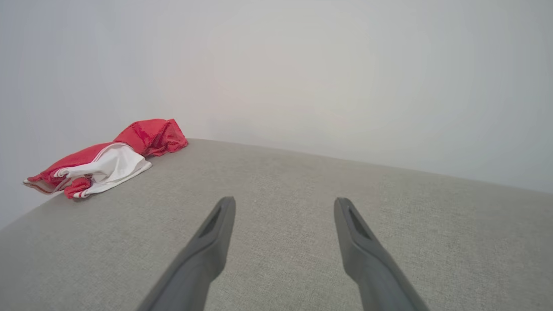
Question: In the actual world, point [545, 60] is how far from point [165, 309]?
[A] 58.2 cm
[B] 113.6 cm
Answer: A

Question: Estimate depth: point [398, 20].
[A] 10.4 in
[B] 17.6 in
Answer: B

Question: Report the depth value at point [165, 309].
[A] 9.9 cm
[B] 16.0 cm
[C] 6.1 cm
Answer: C

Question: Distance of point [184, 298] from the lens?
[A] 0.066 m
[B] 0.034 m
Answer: A

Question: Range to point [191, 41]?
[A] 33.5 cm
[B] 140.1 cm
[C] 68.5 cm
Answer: C

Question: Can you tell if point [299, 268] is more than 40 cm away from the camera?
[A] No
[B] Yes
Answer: A

